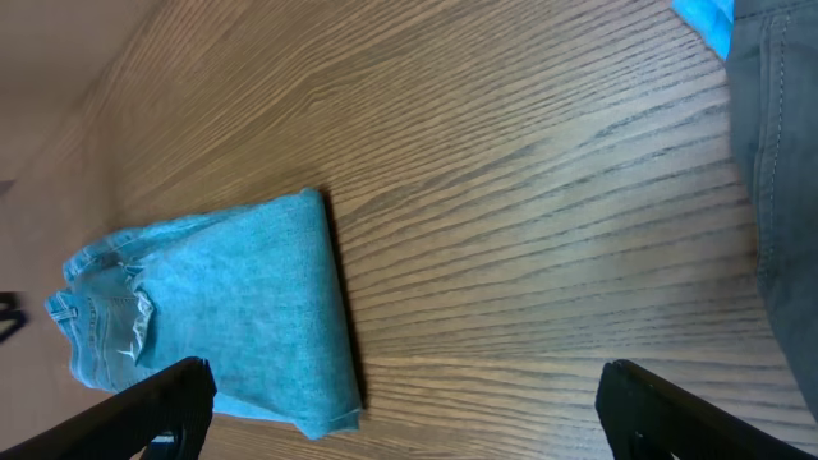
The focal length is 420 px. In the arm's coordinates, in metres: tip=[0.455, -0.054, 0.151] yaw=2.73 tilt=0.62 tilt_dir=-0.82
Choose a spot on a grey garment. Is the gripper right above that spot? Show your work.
Grey garment: pixel (773, 49)
Spot straight below the gripper: (567, 246)
Offset right in the image ≈ 0.069 m
Offset up in the image ≈ 0.086 m
Image right, in the arm's axes = (cos(yaw), sin(yaw)) = (cos(2.73), sin(2.73)) = (-0.916, 0.400)
Image up, in the arm's axes = (-sin(yaw), cos(yaw)) = (-0.400, -0.916)
Move = offset right × image right + offset up × image up = 0.069 × (-0.916, 0.400) + 0.086 × (-0.400, -0.916) = (-0.098, -0.051) m
Goal = tip + move = (0.455, -0.054) + (-0.098, -0.051) = (0.357, -0.105) m
Length of the move = √((-0.098)² + (-0.051)²) = 0.110 m
Lined up (within 0.02 m)? 0.110 ≥ 0.02, so no
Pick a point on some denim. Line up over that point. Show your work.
Denim: pixel (208, 286)
Spot straight below the gripper: (567, 246)
Offset right in the image ≈ -0.324 m
Offset up in the image ≈ -0.082 m
Image right, in the arm's axes = (cos(yaw), sin(yaw)) = (cos(2.73), sin(2.73)) = (-0.916, 0.400)
Image up, in the arm's axes = (-sin(yaw), cos(yaw)) = (-0.400, -0.916)
Move = offset right × image right + offset up × image up = -0.324 × (-0.916, 0.400) + (-0.082) × (-0.400, -0.916) = (0.330, -0.054) m
Goal = tip + move = (0.455, -0.054) + (0.330, -0.054) = (0.785, -0.108) m
Length of the move = √(0.330² + (-0.054)²) = 0.334 m
Lined up before the move (within 0.02 m)? 0.334 ≥ 0.02, so no
